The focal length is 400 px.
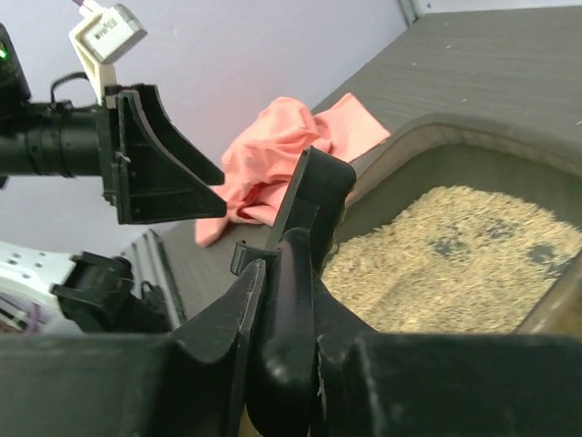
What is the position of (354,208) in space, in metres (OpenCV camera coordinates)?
(0.067, -0.011, 0.424)

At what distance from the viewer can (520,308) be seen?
31.4cm

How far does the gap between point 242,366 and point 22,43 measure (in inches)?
29.06

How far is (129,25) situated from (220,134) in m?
0.53

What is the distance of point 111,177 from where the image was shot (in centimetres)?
30.2

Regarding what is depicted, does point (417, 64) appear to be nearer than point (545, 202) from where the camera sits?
No

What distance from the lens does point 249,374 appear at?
3.14 inches

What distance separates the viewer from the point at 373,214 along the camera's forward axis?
43.7cm

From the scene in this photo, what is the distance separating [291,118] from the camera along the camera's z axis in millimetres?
643

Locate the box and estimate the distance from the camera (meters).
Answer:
(444, 135), 0.387 meters

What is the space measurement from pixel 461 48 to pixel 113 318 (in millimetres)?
653

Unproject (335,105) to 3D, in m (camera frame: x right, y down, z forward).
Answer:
(0.080, -0.205, 0.728)

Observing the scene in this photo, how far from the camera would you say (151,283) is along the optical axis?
655mm

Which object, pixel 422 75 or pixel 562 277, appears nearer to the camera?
pixel 562 277

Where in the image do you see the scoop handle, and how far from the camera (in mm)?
(301,238), 166 mm

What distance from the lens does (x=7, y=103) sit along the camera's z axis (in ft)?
0.95

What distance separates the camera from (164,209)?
31.9 centimetres

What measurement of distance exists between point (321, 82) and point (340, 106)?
16.7cm

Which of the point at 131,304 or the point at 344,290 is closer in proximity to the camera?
the point at 344,290
